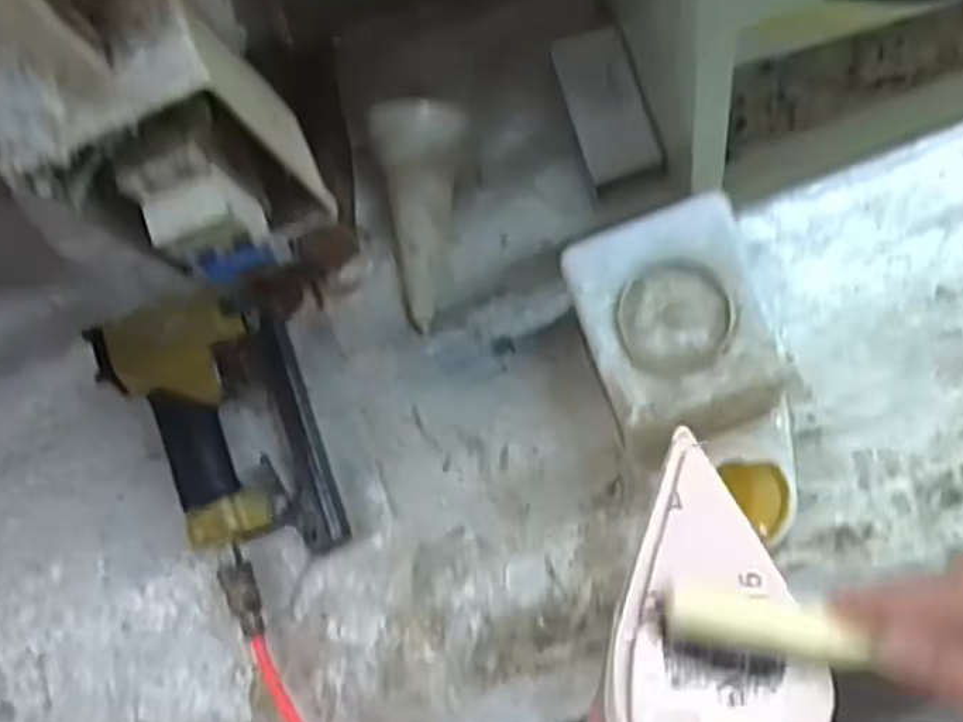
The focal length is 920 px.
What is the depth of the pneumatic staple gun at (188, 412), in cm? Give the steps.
Endpoints: (173, 302), (248, 540)
Actual size ≈ 17.2 cm
Apparent size = √((248 - 173)² + (540 - 302)²) = 250 px
Distance = focal length × actual size / apparent size = 920 × 17.2 / 250 = 63.3 cm
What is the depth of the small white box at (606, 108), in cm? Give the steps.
Endpoints: (579, 34), (631, 178)
Actual size ≈ 10.4 cm
Apparent size = √((631 - 579)² + (178 - 34)²) = 153 px
Distance = focal length × actual size / apparent size = 920 × 10.4 / 153 = 62.5 cm
